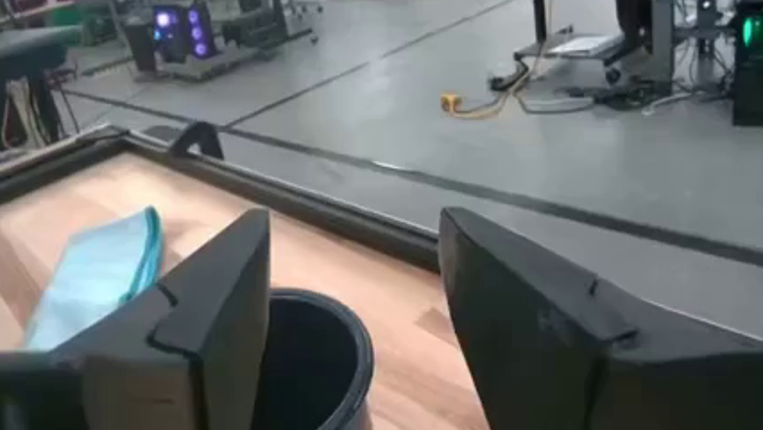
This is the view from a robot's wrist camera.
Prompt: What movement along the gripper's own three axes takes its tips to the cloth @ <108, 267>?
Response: The fingertips will meet the cloth @ <108, 267> after a gripper-frame move of 170 mm to the left, 222 mm down and 316 mm forward.

